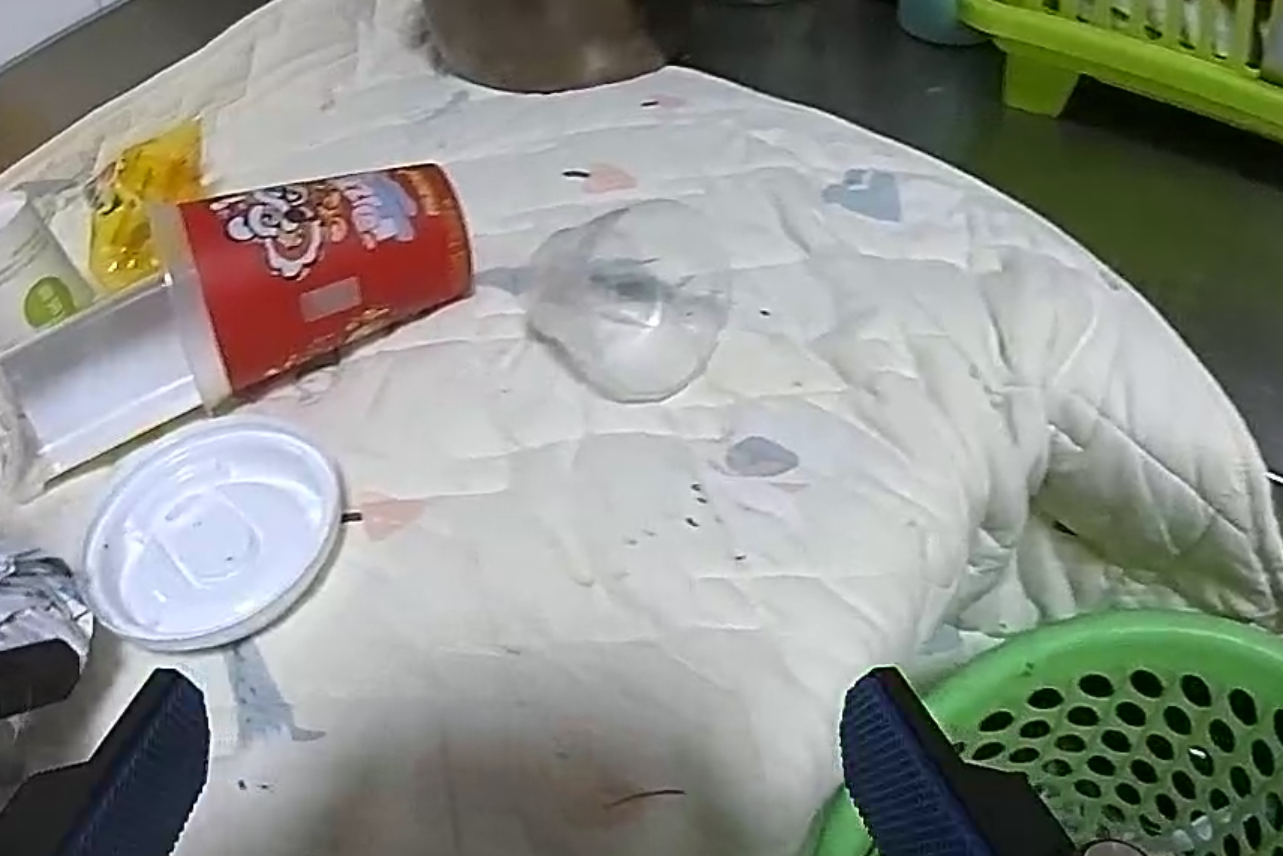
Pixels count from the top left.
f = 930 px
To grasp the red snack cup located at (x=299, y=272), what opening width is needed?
about 64 mm
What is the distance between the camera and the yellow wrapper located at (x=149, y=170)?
about 436 mm
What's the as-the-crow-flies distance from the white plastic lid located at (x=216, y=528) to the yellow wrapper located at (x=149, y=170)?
about 229 mm
